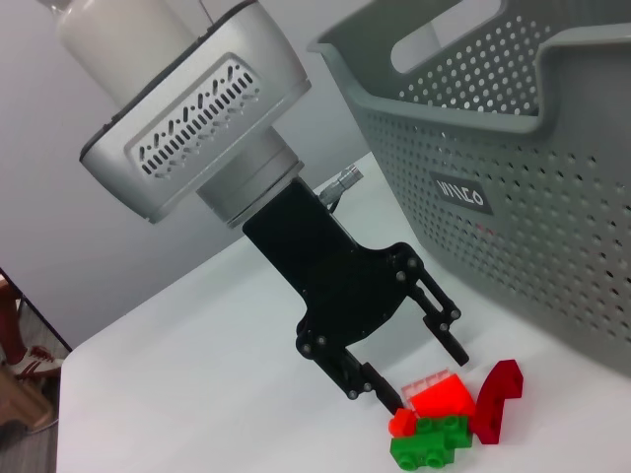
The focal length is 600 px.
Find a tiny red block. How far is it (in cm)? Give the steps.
Pixel: (503, 384)
Edges: (478, 438), (516, 362)
Size in pixels = √((516 - 478)² + (438 - 362)²) = 85 px
Physical size ≈ 4.9 cm
Distance = focal length · physical size / size in pixels = 600 · 4.9 / 85 = 34.6 cm
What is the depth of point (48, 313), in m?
0.817
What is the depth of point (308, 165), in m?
0.828
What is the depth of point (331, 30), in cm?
45.5
